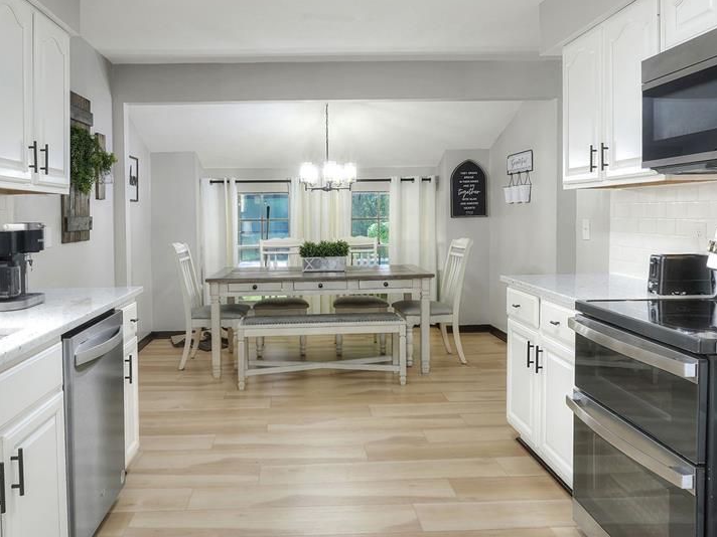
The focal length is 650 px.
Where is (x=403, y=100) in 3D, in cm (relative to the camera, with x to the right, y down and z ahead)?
(34, -128, 494)

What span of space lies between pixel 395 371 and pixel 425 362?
352 mm

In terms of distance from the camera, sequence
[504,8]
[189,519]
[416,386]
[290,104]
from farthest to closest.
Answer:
1. [290,104]
2. [416,386]
3. [504,8]
4. [189,519]

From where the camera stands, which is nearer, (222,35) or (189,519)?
(189,519)

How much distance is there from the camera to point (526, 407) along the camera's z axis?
328 centimetres

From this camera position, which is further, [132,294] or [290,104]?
[290,104]

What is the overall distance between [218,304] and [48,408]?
3063mm

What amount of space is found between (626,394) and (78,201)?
3.22 meters

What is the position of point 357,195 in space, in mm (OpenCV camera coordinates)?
(-9, -807, 7195)

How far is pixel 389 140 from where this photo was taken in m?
6.68

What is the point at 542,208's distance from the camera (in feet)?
17.8

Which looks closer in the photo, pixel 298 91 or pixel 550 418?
pixel 550 418

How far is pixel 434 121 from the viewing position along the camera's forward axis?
6.28 metres

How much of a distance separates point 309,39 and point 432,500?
286 centimetres

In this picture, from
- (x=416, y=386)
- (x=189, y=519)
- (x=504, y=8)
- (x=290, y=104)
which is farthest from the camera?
(x=290, y=104)

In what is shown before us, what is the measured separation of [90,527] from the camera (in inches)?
91.5

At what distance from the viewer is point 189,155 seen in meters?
6.57

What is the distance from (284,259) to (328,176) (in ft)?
5.40

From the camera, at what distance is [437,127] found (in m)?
6.40

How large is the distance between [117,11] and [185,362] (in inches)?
111

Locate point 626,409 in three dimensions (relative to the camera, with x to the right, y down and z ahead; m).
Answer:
(0.85, 0.45, 2.10)

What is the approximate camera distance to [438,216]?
23.3 ft

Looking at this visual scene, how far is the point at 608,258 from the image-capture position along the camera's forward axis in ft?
13.1
